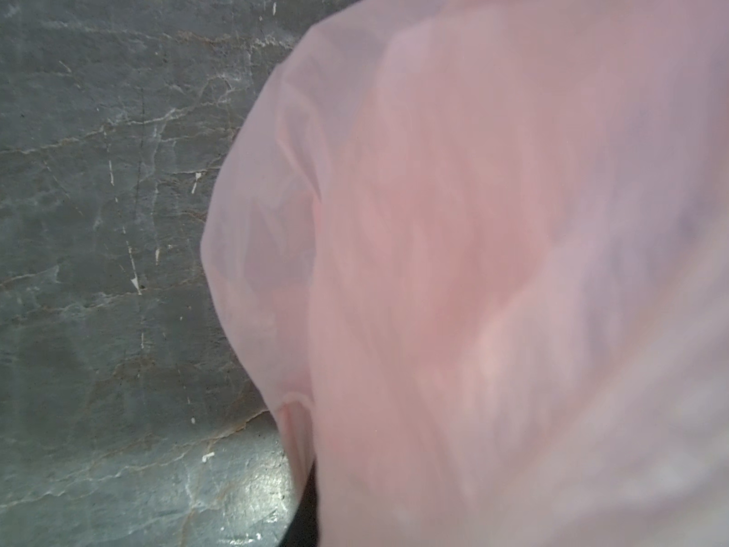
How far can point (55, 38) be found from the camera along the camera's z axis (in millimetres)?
108

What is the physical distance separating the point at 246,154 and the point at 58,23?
0.272 ft

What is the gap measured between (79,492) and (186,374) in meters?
0.050

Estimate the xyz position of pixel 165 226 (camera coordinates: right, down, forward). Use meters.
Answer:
(-0.079, -0.018, 0.117)

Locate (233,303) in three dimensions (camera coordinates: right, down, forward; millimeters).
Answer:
(-53, 11, 123)

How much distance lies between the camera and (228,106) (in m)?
0.125

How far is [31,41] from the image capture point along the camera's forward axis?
0.348 feet

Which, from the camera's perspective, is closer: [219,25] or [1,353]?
[1,353]

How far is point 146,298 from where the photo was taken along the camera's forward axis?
0.115 m

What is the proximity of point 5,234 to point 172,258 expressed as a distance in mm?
56

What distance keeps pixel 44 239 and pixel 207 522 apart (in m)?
0.117

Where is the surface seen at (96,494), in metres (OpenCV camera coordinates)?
(-0.098, 0.075, 0.109)

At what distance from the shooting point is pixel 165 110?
11.8 cm

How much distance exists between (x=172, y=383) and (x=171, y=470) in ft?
0.100

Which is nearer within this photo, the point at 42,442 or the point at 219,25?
the point at 42,442

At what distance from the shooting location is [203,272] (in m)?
0.121

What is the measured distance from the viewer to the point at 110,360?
11.1 centimetres

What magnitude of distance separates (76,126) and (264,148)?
0.070 metres

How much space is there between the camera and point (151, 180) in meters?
0.116

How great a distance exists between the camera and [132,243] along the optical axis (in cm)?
11.4
